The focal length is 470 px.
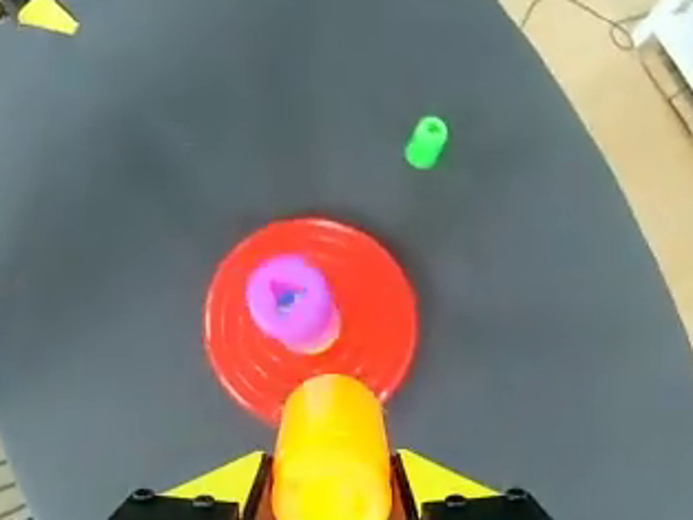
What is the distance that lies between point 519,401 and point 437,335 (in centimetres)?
9.5

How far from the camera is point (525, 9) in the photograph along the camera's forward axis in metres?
1.319

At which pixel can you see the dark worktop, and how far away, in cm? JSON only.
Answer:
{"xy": [111, 195], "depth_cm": 39.7}

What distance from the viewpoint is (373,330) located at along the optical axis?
0.361m

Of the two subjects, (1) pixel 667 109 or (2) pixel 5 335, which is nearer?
(2) pixel 5 335

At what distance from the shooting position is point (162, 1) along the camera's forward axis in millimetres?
441

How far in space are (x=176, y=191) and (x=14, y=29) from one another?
0.365m

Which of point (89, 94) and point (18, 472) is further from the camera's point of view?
point (89, 94)

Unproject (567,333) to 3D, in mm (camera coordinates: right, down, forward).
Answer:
(200, 64, 386)

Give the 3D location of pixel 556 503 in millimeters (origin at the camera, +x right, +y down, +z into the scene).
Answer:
(194, 221, 356)

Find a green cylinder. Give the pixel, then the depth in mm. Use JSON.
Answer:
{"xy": [423, 140], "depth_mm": 367}

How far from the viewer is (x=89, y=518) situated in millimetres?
339

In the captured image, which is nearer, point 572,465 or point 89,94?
point 572,465

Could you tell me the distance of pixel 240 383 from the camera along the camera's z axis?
34.9 cm

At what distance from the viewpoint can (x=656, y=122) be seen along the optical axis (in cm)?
124.4

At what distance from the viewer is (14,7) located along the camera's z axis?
0.197 meters

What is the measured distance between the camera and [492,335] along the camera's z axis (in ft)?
1.260

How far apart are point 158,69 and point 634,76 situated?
4.920 feet

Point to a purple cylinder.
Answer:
[291, 306]

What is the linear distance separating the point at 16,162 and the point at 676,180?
1621mm

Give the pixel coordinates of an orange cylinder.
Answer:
[333,456]
